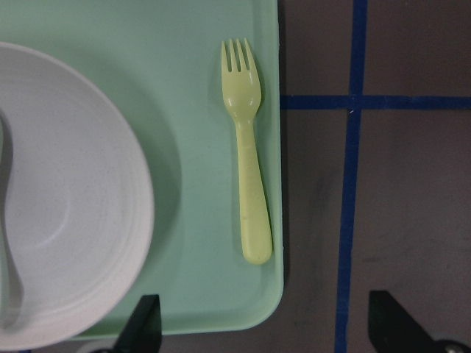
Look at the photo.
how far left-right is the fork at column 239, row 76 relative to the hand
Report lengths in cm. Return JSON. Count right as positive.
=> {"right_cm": -1.1}
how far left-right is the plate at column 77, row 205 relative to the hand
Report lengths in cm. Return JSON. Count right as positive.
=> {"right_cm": -12.3}
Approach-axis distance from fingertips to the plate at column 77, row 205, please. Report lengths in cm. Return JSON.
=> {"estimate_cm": 7.8}
